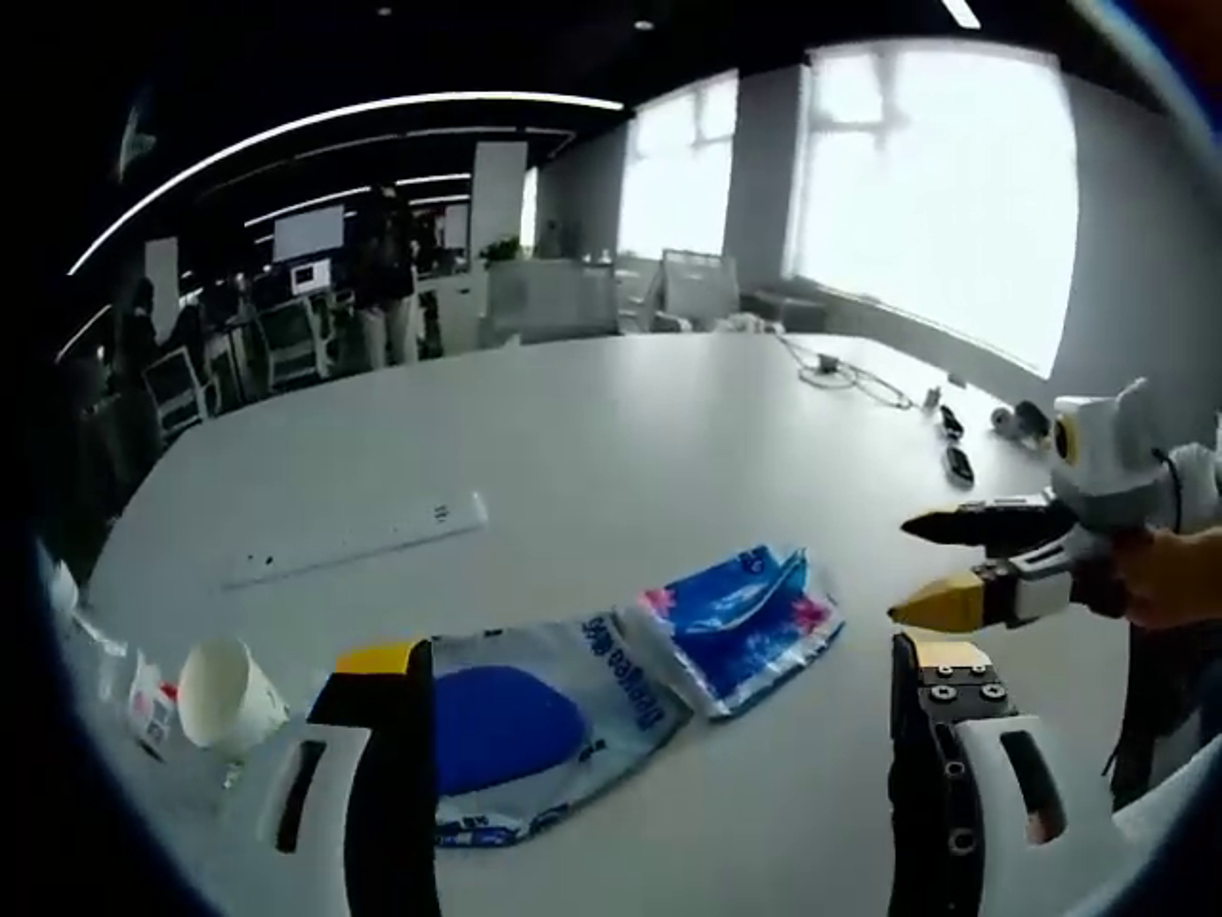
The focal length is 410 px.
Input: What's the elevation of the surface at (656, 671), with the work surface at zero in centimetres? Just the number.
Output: 2.6
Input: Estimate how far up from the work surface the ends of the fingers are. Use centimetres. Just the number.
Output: 12.2
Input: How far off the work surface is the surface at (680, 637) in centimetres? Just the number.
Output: 3.6
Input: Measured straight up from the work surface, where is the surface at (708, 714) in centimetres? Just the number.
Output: 0.0
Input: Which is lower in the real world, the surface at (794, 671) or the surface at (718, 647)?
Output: surface at (794, 671)
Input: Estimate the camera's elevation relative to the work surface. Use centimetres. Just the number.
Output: 23.0
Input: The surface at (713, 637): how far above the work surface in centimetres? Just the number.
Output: 2.8
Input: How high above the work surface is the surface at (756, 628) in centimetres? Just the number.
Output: 1.5
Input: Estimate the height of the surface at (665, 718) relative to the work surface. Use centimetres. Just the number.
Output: 2.3
